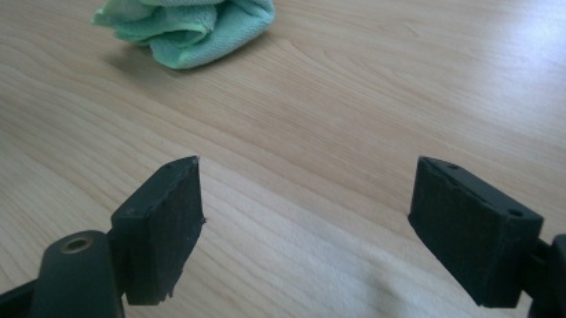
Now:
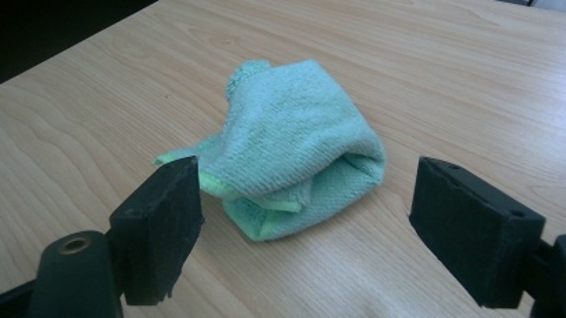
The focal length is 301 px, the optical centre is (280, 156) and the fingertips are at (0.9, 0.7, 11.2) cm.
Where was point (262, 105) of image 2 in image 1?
out of view
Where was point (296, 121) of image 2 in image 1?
out of view
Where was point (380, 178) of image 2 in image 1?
[270, 19]
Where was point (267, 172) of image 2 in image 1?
out of view
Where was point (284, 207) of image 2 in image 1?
[192, 27]
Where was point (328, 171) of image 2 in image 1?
[225, 12]
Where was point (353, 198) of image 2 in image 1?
[249, 33]
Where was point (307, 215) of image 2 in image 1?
[214, 43]
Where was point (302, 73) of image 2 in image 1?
out of view
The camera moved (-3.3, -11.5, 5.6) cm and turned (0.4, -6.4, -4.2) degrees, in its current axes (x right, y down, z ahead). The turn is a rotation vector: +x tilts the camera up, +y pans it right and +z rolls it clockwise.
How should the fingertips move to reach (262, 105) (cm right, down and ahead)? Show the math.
Match in image 1: out of view, so can't triangulate
Depth ≈ 14.3 cm
Right of the camera = (x - centre x) × depth / focal length = (262 - 280) × 14.3 / 301 = -0.9 cm
Down from the camera = (y - centre y) × depth / focal length = (105 - 156) × 14.3 / 301 = -2.4 cm
From the fingertips = (right, down, depth) - fingertips = (-0.9, -2.4, 14.3) - (0.9, 0.7, 11.2) = (-1.8, -3.1, 3.1) cm
Would the fingertips close on that exact spot? no
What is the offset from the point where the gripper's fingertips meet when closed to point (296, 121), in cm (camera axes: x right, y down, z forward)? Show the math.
Match in image 1: out of view, so can't triangulate
Depth ≈ 14.4 cm
Right of the camera = (x - centre x) × depth / focal length = (296 - 280) × 14.4 / 301 = 0.8 cm
Down from the camera = (y - centre y) × depth / focal length = (121 - 156) × 14.4 / 301 = -1.7 cm
From the fingertips = (right, down, depth) - fingertips = (0.8, -1.7, 14.4) - (0.9, 0.7, 11.2) = (-0.1, -2.4, 3.2) cm
Would the fingertips close on that exact spot? no
